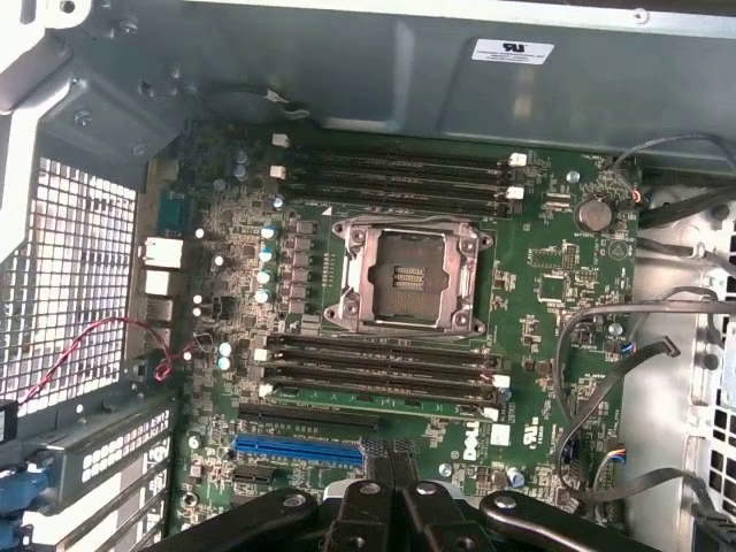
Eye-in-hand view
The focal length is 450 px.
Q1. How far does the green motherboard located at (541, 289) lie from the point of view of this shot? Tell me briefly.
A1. Measured from the camera, the green motherboard located at (541, 289) is 11.4 in away.

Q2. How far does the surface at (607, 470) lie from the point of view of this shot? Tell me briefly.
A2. Measured from the camera, the surface at (607, 470) is 11.2 in away.

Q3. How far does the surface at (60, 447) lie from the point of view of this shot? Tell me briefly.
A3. Measured from the camera, the surface at (60, 447) is 7.6 in away.

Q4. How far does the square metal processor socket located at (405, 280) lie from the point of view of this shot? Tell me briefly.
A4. Measured from the camera, the square metal processor socket located at (405, 280) is 11.5 in away.

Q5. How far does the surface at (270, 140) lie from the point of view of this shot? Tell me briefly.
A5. Measured from the camera, the surface at (270, 140) is 11.7 in away.

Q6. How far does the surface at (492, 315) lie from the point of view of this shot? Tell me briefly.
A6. Measured from the camera, the surface at (492, 315) is 11.5 in away.

